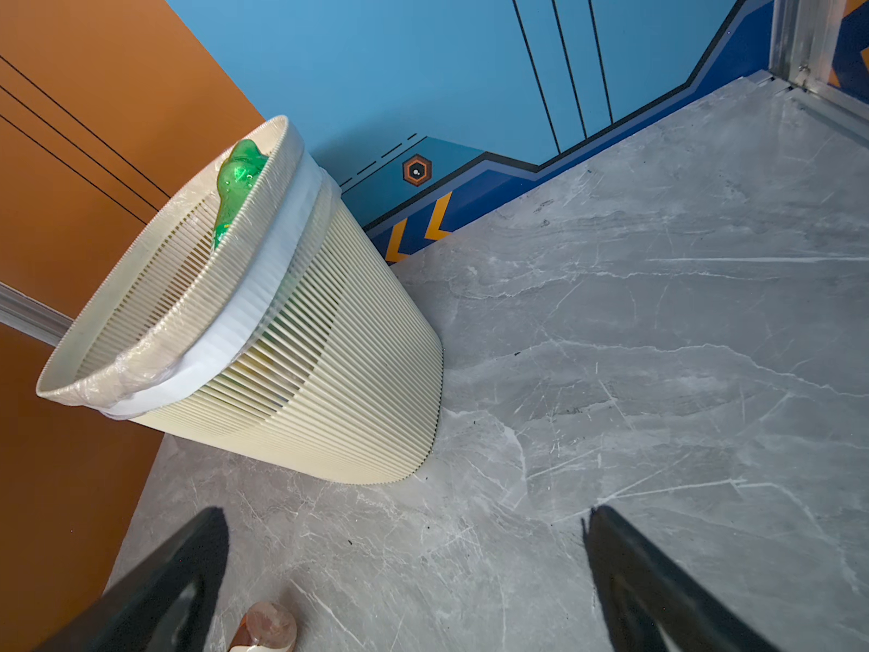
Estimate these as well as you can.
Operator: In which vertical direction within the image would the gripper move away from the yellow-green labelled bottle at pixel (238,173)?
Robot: down
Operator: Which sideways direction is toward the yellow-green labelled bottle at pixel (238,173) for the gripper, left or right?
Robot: left
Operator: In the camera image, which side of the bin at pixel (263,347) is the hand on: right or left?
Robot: right
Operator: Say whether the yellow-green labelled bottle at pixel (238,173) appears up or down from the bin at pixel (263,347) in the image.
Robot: up
